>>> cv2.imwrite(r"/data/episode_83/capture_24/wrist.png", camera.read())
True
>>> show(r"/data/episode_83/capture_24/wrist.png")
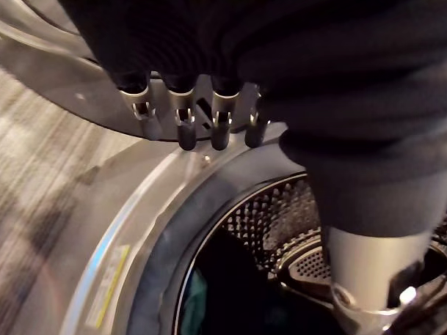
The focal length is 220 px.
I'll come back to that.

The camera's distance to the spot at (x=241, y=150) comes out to 22.2 cm.
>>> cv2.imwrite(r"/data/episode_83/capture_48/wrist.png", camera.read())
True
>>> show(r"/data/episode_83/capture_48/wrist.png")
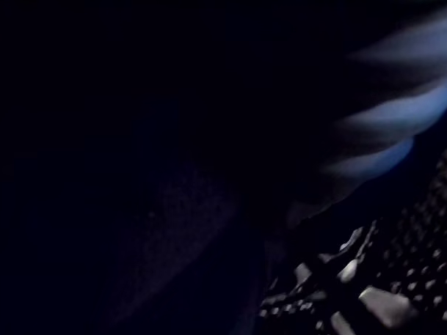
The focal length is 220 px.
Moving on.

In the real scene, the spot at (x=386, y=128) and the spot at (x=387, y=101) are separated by 0.9 cm, point to point.
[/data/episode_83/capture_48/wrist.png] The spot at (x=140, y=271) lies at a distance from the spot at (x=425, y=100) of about 10.3 cm.
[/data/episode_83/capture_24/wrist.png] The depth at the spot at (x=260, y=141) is 16.1 cm.
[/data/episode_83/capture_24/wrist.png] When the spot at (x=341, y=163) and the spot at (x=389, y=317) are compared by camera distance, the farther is the spot at (x=389, y=317).
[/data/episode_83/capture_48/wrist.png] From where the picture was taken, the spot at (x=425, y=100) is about 6.9 cm away.
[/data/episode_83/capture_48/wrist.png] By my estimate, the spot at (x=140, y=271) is 6.4 cm from the camera.
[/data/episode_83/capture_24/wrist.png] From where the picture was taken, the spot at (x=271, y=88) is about 6.5 cm away.
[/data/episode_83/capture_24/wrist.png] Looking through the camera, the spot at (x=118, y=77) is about 10.1 cm away.
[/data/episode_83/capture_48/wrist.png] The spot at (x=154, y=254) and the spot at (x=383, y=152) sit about 8.3 cm from each other.
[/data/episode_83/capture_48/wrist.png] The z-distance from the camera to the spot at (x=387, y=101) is 6.9 cm.
